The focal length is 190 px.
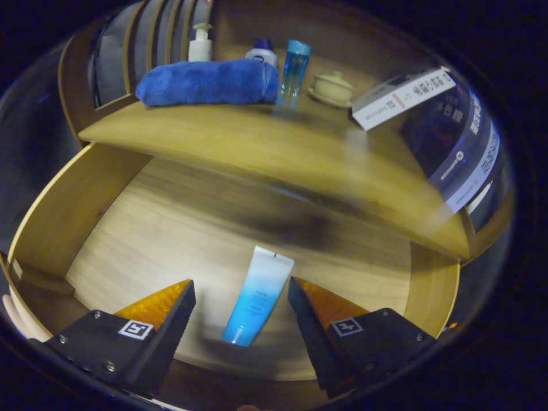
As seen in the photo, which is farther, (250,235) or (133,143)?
(250,235)

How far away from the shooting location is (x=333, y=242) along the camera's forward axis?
0.217m

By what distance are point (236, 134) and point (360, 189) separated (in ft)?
0.356

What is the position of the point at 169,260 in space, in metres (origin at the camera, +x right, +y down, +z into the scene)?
(-0.109, 0.066, 0.167)

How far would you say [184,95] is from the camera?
15.0 centimetres

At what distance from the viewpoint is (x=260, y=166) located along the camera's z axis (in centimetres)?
11.9

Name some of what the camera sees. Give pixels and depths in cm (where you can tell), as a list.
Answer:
- saucer (318, 96): 26.2 cm
- blue lid (263, 43)
- white pump bottle (201, 44)
- countertop (239, 137): 13.8 cm
- clear blue bottle (295, 68)
- wooden drawer (62, 211)

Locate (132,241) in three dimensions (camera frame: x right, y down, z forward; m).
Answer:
(-0.162, 0.047, 0.167)

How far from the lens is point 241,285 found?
0.170 m

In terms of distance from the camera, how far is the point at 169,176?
23.2cm

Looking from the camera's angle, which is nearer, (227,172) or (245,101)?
(227,172)

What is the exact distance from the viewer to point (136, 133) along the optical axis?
12.1 cm

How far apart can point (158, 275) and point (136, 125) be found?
0.179 meters

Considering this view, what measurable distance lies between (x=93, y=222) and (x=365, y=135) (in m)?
0.389

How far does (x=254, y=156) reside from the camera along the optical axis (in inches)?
4.93

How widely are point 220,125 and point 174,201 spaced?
0.414 ft

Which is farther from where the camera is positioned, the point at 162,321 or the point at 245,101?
the point at 245,101

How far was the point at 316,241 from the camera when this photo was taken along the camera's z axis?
0.703ft
